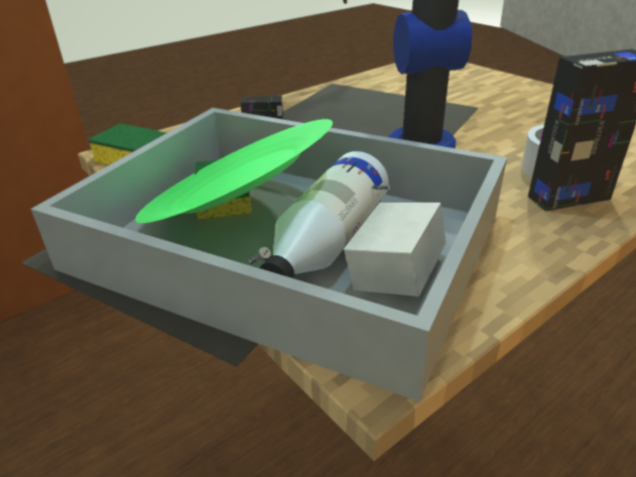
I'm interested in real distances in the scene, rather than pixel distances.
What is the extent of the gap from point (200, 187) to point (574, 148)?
0.431 meters

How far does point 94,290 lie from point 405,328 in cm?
32.6

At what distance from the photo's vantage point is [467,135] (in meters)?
0.821

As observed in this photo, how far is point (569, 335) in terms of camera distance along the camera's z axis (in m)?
1.713

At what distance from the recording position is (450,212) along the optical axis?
62.5cm

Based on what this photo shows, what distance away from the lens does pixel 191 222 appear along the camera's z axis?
24.46 inches

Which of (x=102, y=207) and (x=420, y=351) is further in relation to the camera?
(x=102, y=207)

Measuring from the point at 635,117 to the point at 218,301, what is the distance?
1.637 ft

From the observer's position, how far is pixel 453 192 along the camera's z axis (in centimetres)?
62.0

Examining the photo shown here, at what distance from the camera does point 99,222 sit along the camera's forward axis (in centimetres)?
49.0

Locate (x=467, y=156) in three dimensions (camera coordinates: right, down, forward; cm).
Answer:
(16.8, -9.2, 59.0)

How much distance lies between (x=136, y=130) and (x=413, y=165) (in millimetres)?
417

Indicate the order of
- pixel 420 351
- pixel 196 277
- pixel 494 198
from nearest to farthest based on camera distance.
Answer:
pixel 420 351, pixel 196 277, pixel 494 198

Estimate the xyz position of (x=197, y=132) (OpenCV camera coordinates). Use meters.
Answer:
(-0.161, -0.141, 0.697)

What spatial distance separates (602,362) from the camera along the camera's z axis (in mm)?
1614

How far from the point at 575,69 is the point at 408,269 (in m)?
0.286

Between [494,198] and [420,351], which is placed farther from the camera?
[494,198]

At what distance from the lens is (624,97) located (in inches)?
22.32

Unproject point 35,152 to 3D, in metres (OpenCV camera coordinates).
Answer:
(-0.898, -0.273, 1.668)

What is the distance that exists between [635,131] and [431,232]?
52.3 cm

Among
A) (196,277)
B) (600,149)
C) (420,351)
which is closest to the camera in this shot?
(420,351)

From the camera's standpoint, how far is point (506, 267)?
0.541 metres
